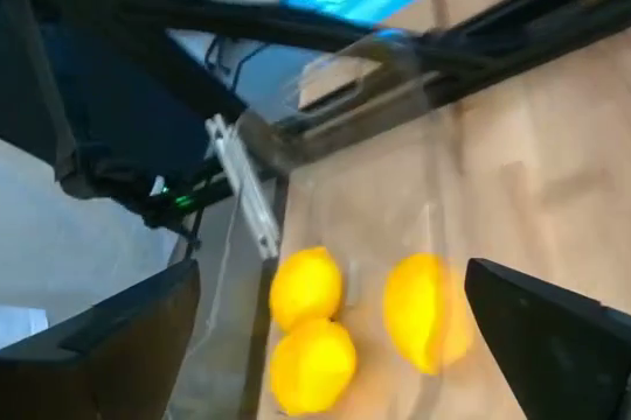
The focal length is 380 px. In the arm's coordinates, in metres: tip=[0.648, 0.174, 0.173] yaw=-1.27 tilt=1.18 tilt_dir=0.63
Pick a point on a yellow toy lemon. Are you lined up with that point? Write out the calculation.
Yellow toy lemon: at (314, 357)
Spot straight below the gripper: (513, 401)
Error right in the picture ≈ -0.094 m
Error up in the picture ≈ 0.029 m
Picture right, in the arm's axes = (cos(yaw), sin(yaw)) = (cos(-1.27), sin(-1.27)) = (0.296, -0.955)
Picture up, in the arm's axes = (-sin(yaw), cos(yaw)) = (0.955, 0.296)
Move = error right × picture right + error up × picture up = -0.094 × (0.296, -0.955) + 0.029 × (0.955, 0.296) = (0.000, 0.098) m
Goal = tip + move = (0.648, 0.174) + (0.000, 0.098) = (0.648, 0.272) m
Length of the move = √(0.000² + 0.098²) = 0.098 m
Lined up (within 0.02 m)? 0.098 ≥ 0.02, so no
